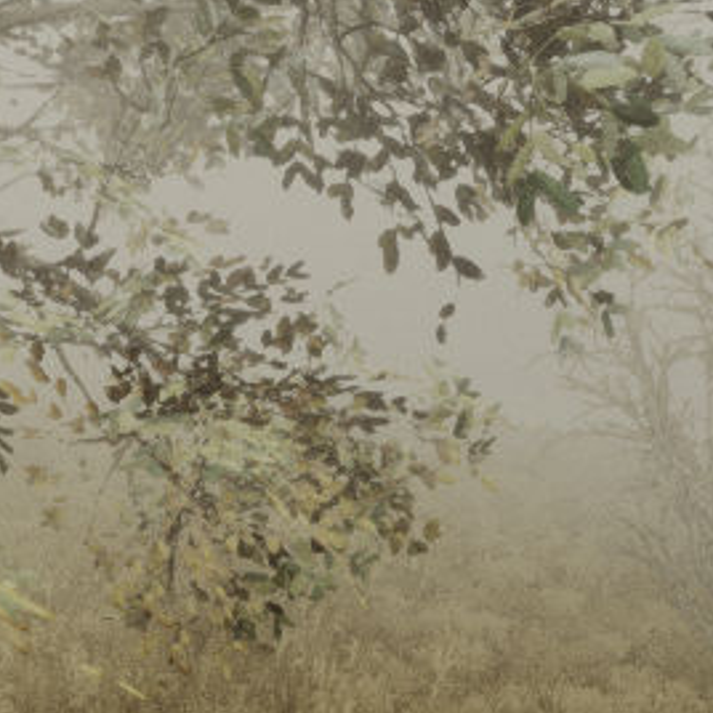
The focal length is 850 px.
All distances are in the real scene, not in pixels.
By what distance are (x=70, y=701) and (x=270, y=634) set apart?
2.16 metres

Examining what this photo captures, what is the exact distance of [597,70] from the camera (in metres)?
2.89

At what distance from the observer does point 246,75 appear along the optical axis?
434 cm

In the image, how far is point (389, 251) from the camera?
5788 millimetres

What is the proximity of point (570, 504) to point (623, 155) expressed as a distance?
16.0 m

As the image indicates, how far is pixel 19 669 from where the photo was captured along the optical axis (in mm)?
6578

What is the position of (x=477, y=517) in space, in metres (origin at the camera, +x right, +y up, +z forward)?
(2.10, -2.86, 15.25)

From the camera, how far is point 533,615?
1060 centimetres

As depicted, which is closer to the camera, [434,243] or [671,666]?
[434,243]

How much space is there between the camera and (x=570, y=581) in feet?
42.8

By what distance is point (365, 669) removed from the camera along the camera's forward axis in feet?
26.9

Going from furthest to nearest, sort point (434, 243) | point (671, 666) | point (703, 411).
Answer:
1. point (703, 411)
2. point (671, 666)
3. point (434, 243)

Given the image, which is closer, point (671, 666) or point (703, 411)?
point (671, 666)

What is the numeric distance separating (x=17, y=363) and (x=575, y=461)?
21929 mm

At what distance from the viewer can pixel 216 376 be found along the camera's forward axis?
505cm

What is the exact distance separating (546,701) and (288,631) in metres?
2.70

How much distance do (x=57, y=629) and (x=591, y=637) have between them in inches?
240

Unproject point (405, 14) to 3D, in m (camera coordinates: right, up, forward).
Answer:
(0.30, 2.22, 5.56)

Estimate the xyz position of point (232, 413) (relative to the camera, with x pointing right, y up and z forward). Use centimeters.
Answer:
(-95, -43, 638)

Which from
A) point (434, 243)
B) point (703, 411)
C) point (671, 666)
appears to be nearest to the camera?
point (434, 243)

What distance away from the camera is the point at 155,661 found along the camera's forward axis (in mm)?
7372
